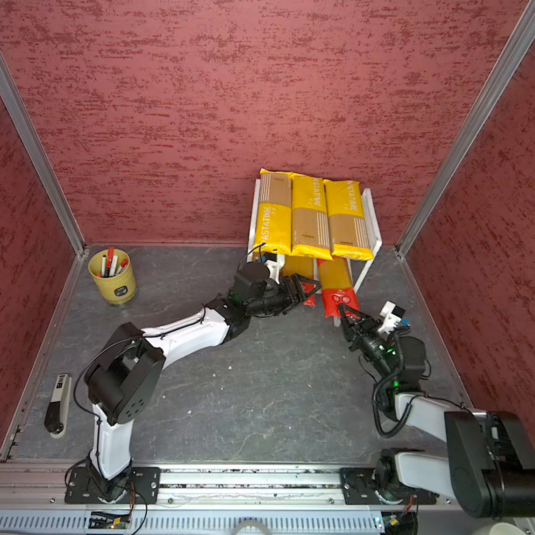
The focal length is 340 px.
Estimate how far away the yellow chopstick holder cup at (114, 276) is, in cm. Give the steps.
Opposite edges: (102, 250), (126, 301)
Physical span ≈ 16.7 cm
Span in pixels = sqrt((126 - 102)^2 + (301 - 250)^2) = 56 px
Depth = focal length * physical span / span in pixels = 340 * 16.7 / 56 = 101.4 cm
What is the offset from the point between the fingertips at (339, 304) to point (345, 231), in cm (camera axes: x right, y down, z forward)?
-0.8, -17.2, -6.1
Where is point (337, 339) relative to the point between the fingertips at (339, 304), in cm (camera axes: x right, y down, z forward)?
4.4, 11.6, 15.7
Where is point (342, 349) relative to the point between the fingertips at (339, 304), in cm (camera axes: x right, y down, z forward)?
5.3, 13.9, 13.8
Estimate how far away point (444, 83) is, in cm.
84.0
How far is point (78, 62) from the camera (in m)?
0.80
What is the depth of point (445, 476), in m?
0.51
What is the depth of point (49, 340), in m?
1.04
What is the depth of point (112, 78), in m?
0.82
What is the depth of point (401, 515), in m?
0.73
